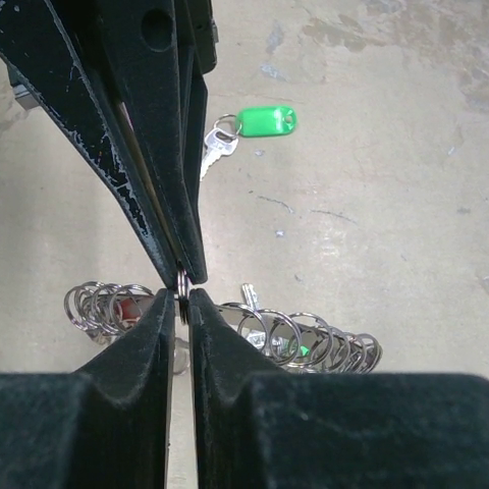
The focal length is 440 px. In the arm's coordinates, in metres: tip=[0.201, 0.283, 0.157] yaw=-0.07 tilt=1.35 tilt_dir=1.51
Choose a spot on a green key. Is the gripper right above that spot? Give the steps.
Green key: pixel (263, 121)
Going straight down, the gripper lands at: (192, 375)
Gap right in the picture ≈ 0.057 m
Gap up in the picture ≈ 0.191 m
Picture right, in the arm's axes = (cos(yaw), sin(yaw)) = (cos(-0.07), sin(-0.07)) = (0.998, -0.070)
Picture up, in the arm's axes = (-sin(yaw), cos(yaw)) = (0.070, 0.998)
Move = gap right × picture right + gap up × picture up = 0.057 × (0.998, -0.070) + 0.191 × (0.070, 0.998) = (0.070, 0.187) m
New position = tip + move = (0.201, 0.283) + (0.070, 0.187) = (0.271, 0.470) m
Length of the move = √(0.070² + 0.187²) = 0.200 m
Lined up (within 0.02 m)? 0.200 ≥ 0.02, so no
